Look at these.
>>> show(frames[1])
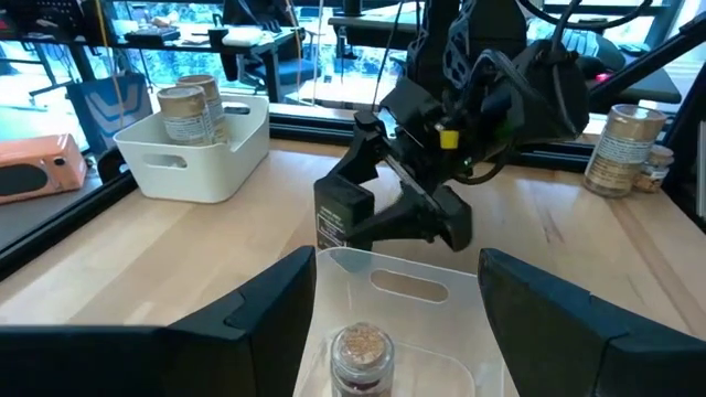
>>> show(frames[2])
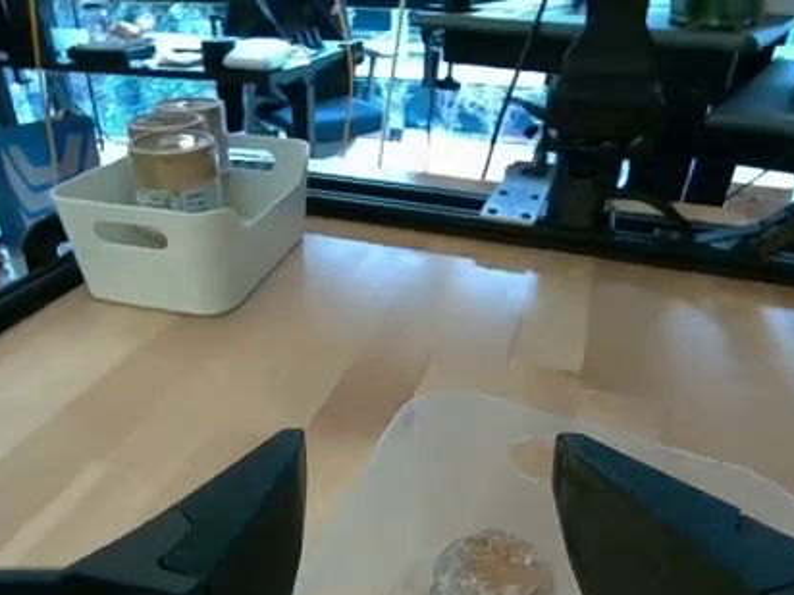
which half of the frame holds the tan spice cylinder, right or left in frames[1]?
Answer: Right
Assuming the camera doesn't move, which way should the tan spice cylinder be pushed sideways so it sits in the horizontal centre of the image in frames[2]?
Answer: Right
